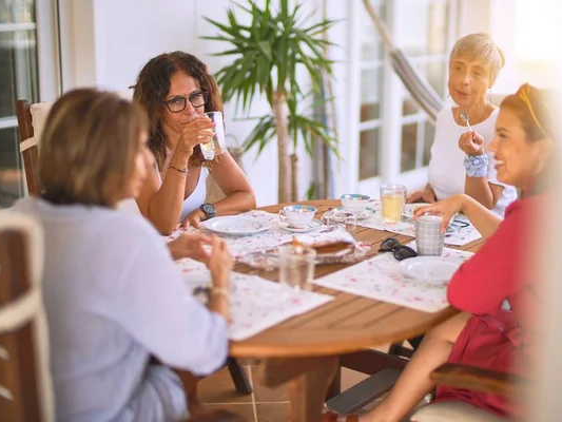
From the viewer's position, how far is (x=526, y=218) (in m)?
1.72

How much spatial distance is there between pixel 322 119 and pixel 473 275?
308 cm

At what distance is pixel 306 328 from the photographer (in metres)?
1.66

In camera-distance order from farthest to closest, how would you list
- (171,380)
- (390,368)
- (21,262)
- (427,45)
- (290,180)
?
(427,45), (290,180), (390,368), (171,380), (21,262)

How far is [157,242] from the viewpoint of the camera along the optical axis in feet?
4.94

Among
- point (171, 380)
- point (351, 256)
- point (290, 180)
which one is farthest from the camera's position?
point (290, 180)

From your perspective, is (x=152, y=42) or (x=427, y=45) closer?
(x=152, y=42)

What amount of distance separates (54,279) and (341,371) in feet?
5.92

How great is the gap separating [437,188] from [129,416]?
5.93 feet

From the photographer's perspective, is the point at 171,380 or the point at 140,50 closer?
the point at 171,380

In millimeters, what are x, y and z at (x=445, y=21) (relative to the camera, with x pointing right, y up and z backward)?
(1249, 1437, -6166)

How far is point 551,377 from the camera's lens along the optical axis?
1.36 m

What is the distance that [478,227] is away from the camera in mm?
2258

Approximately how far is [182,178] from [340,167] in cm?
280

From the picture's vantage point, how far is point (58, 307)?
1.48m

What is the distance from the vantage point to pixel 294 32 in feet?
12.8

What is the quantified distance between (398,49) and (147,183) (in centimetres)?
245

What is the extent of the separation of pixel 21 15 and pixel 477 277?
2.42m

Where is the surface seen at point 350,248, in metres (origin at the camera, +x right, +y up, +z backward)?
(0.18, -0.10, -2.12)

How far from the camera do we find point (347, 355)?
2775 mm

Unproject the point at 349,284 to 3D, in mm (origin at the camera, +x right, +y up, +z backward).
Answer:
(163, -174, -1928)

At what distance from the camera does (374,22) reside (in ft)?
15.3

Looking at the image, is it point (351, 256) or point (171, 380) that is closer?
point (171, 380)
